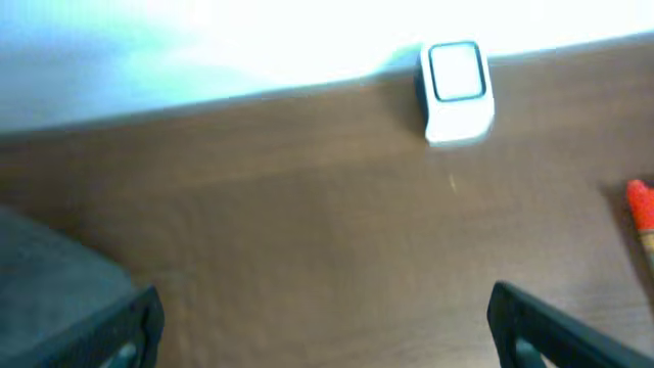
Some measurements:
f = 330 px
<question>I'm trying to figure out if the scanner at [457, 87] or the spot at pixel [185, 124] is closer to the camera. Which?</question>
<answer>The scanner at [457, 87] sits closer.</answer>
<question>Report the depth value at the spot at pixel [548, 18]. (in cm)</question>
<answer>About 49.7 cm.</answer>
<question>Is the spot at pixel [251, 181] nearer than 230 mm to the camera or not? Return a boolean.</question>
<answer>false</answer>
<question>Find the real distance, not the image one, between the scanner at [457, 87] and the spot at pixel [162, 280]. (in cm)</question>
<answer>My estimate is 48.0 cm.</answer>
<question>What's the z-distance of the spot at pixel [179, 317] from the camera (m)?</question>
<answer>I'd estimate 0.427 m.</answer>
